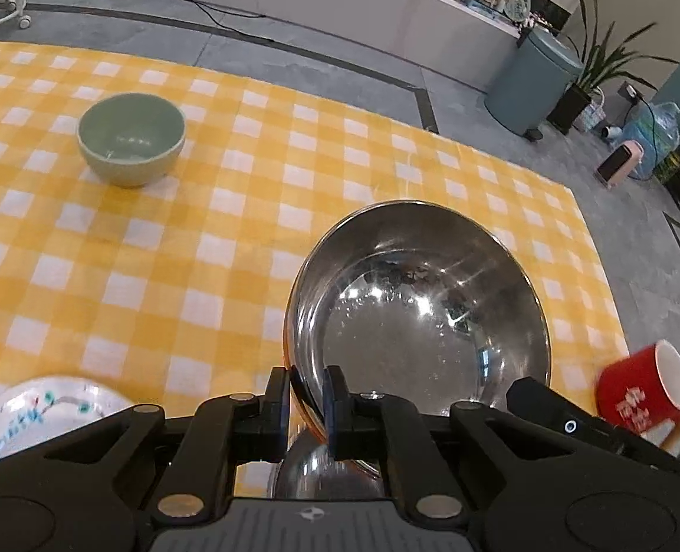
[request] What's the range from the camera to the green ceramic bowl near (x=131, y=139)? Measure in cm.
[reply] Approximately 35.1 cm.
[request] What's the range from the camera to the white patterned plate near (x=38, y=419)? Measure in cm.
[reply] Approximately 21.1 cm.
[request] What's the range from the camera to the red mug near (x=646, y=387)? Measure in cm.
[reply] Approximately 34.7 cm.
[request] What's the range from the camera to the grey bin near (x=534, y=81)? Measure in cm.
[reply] Approximately 136.7 cm.
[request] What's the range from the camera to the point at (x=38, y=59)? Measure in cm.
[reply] Approximately 38.9 cm.
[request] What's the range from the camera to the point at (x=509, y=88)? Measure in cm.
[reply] Approximately 145.1 cm.
